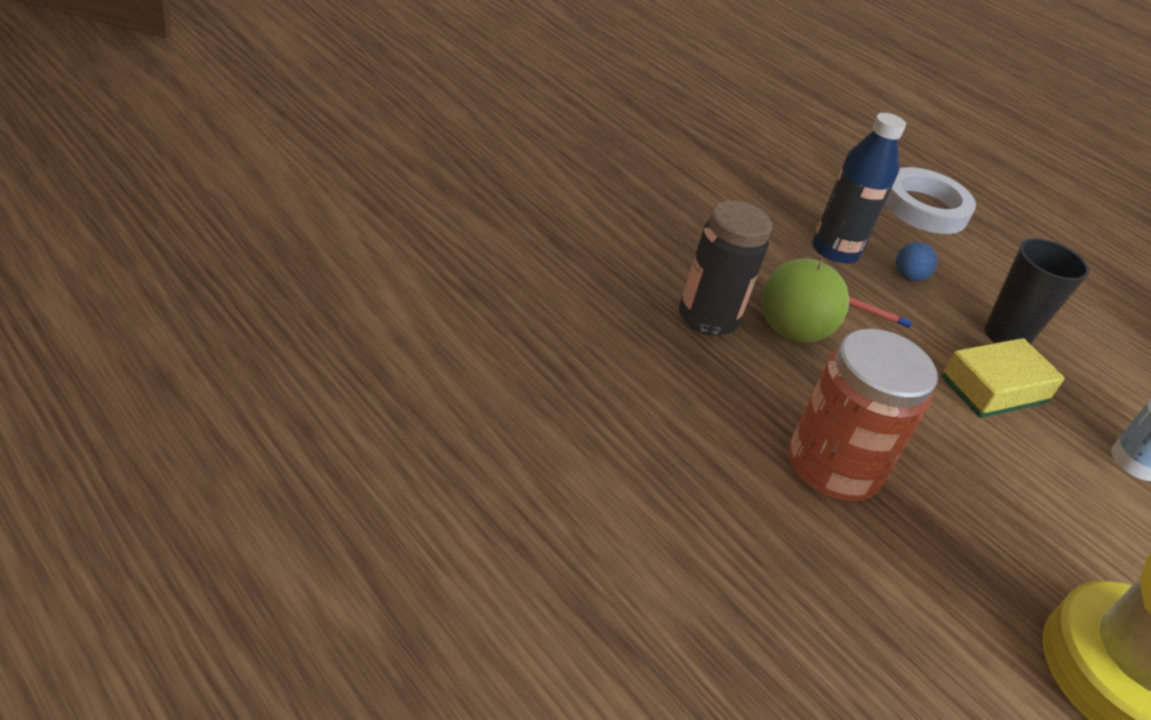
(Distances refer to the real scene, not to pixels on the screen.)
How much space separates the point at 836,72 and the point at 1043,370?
27.27 inches

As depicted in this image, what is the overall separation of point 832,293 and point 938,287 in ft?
0.76

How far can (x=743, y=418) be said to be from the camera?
33.67 inches

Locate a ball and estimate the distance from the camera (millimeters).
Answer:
(916, 261), 1038 millimeters

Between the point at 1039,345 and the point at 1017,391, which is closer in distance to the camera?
the point at 1017,391

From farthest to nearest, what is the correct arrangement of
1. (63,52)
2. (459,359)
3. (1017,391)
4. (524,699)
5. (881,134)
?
(63,52)
(881,134)
(1017,391)
(459,359)
(524,699)

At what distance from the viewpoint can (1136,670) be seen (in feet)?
2.20

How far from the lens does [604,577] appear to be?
703mm

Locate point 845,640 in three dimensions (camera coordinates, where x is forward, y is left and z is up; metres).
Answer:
(0.699, -0.194, -0.201)

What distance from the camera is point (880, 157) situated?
991 mm

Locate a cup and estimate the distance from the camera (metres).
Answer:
(1034, 290), 0.949 metres

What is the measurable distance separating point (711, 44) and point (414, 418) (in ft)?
2.98

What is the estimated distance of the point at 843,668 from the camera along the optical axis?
0.68m

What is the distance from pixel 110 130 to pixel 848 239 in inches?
30.96

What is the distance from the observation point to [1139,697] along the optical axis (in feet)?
2.18

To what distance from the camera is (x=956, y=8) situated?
177.4 centimetres

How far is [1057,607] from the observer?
0.73 metres

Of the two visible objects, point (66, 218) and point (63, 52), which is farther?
point (63, 52)

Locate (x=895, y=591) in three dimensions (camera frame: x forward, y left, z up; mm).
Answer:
(741, -243, -176)
